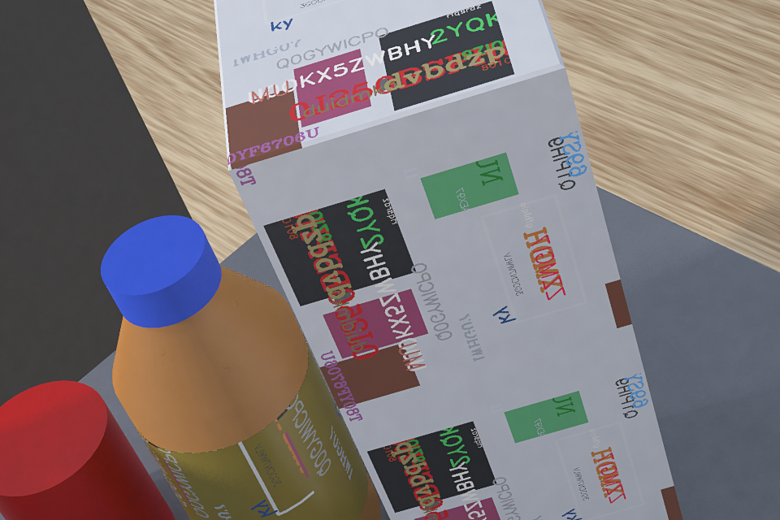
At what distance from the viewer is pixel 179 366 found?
17.60 inches

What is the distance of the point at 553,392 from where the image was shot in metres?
0.398

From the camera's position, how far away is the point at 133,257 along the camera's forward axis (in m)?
0.446

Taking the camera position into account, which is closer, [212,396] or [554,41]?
[554,41]

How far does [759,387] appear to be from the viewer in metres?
0.518

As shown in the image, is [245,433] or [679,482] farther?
[679,482]

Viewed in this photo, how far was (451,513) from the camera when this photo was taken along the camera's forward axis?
42.5 cm

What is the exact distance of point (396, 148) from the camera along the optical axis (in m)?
0.342

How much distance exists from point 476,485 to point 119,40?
1577 mm

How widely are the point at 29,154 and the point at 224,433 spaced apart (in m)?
0.524

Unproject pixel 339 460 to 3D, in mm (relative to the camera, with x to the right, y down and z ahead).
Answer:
(-15, 60, 491)

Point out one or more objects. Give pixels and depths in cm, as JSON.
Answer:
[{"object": "bottle", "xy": [227, 385], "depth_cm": 44.9}]

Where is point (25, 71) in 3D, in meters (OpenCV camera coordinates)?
(-0.203, -0.105, 0.919)

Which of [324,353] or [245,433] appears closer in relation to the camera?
[324,353]

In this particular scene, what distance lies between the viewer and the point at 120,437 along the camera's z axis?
0.512 m

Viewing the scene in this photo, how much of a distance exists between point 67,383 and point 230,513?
0.077 meters

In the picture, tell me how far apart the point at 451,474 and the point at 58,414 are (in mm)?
153

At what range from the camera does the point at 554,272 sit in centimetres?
37.2
